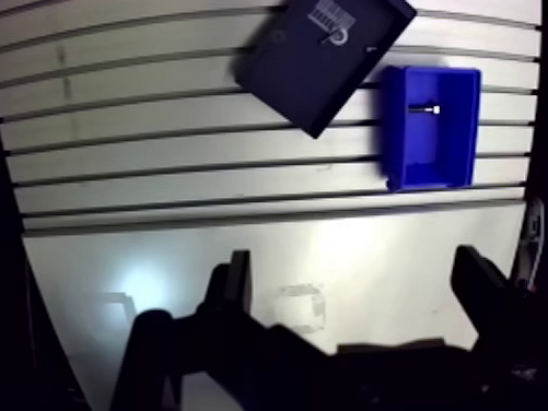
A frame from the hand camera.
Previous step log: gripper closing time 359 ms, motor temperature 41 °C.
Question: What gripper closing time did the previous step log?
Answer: The logged gripper closing time was 359 ms.

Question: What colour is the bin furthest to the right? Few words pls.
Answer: Deep blue

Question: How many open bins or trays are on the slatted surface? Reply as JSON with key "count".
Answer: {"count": 2}

Question: the depth at the spot at column 427, row 222? Round it.
Answer: 23 in

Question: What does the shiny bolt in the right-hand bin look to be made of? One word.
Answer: Metal

